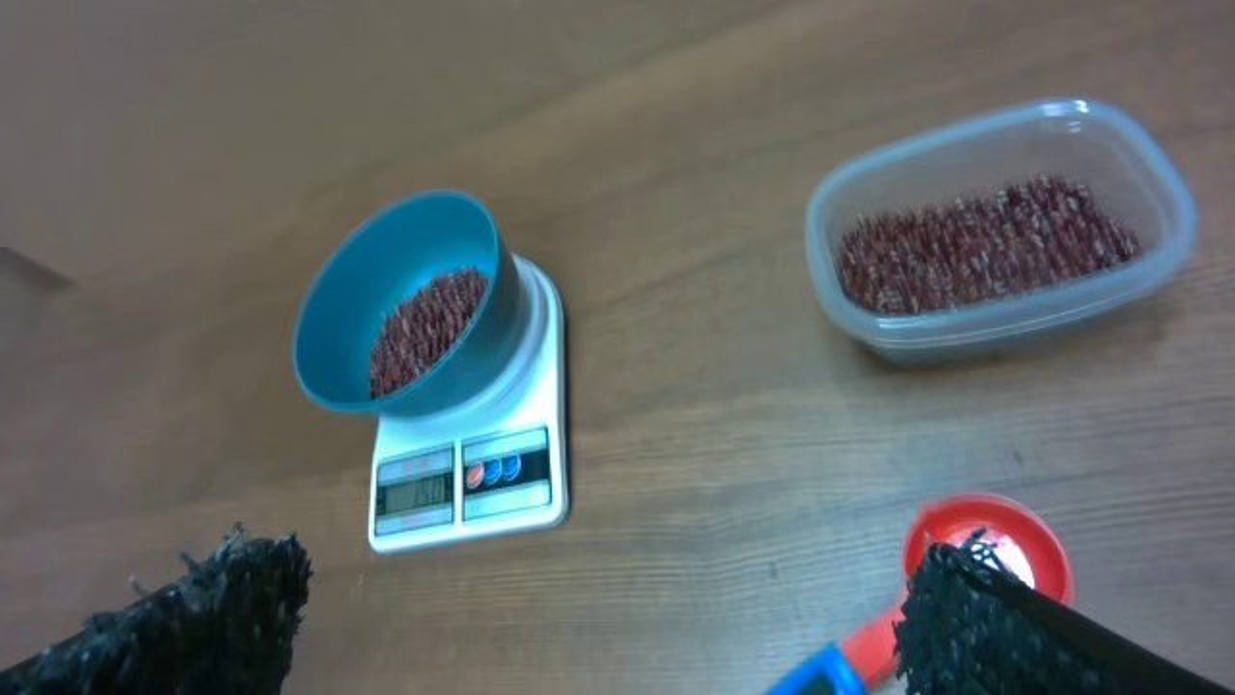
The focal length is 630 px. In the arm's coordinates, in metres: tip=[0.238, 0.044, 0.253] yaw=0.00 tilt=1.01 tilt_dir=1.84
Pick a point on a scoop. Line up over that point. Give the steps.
Scoop: pixel (1027, 537)
Where the gripper would land: (813, 665)
Gap right in the image ≈ 0.101 m
Gap up in the image ≈ 0.049 m
Image right, in the arm's axes = (cos(yaw), sin(yaw)) = (cos(0.00), sin(0.00)) = (1.000, 0.000)
Image up, in the arm's axes = (-sin(yaw), cos(yaw)) = (0.000, 1.000)
Move = gap right × image right + gap up × image up = 0.101 × (1.000, 0.000) + 0.049 × (0.000, 1.000) = (0.101, 0.049) m
New position = tip + move = (0.238, 0.044) + (0.101, 0.049) = (0.339, 0.093) m
Distance to move = √(0.101² + 0.049²) = 0.112 m
Lined up to begin with (within 0.02 m)? 0.112 ≥ 0.02, so no
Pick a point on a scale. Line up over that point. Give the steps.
Scale: pixel (469, 460)
Where the gripper would land: (813, 665)
Gap right in the image ≈ -0.209 m
Gap up in the image ≈ 0.128 m
Image right, in the arm's axes = (cos(yaw), sin(yaw)) = (cos(0.00), sin(0.00)) = (1.000, 0.000)
Image up, in the arm's axes = (-sin(yaw), cos(yaw)) = (0.000, 1.000)
Move = gap right × image right + gap up × image up = -0.209 × (1.000, 0.000) + 0.128 × (0.000, 1.000) = (-0.209, 0.128) m
New position = tip + move = (0.238, 0.044) + (-0.209, 0.128) = (0.029, 0.172) m
Distance to move = √((-0.209)² + 0.128²) = 0.245 m
Lined up to begin with (within 0.02 m)? 0.245 ≥ 0.02, so no
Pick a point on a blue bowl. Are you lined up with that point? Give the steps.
Blue bowl: pixel (431, 238)
Where the gripper would land: (813, 665)
Gap right in the image ≈ -0.233 m
Gap up in the image ≈ 0.290 m
Image right, in the arm's axes = (cos(yaw), sin(yaw)) = (cos(0.00), sin(0.00)) = (1.000, 0.000)
Image up, in the arm's axes = (-sin(yaw), cos(yaw)) = (0.000, 1.000)
Move = gap right × image right + gap up × image up = -0.233 × (1.000, 0.000) + 0.290 × (0.000, 1.000) = (-0.233, 0.290) m
New position = tip + move = (0.238, 0.044) + (-0.233, 0.290) = (0.005, 0.334) m
Distance to move = √((-0.233)² + 0.290²) = 0.372 m
Lined up (within 0.02 m)? 0.372 ≥ 0.02, so no
